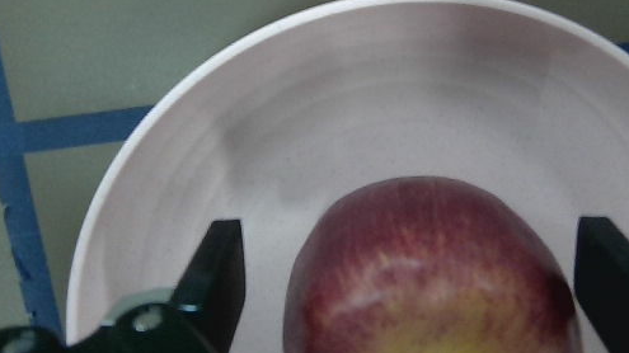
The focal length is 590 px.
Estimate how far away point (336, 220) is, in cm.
15.0
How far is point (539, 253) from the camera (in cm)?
14.2
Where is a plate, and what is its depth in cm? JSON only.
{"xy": [487, 90], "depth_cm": 17.9}
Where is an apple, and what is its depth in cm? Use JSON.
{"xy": [427, 296], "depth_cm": 12.7}
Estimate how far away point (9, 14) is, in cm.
17.5
